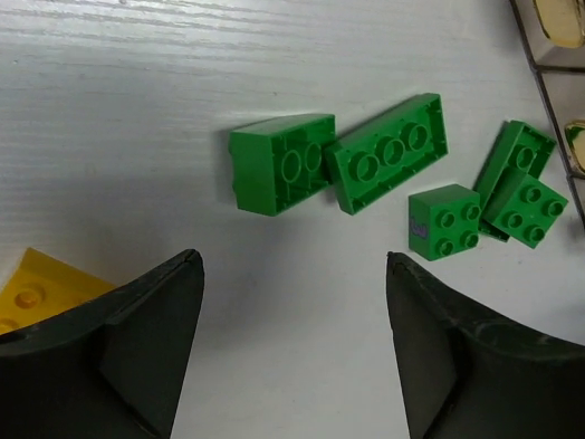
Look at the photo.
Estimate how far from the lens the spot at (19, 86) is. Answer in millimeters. 154mm.
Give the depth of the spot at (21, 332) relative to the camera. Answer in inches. 3.2in.
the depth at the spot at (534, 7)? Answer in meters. 0.202m.
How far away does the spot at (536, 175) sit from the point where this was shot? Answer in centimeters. 24.3cm.
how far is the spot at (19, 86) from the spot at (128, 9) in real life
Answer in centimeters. 4.7cm.
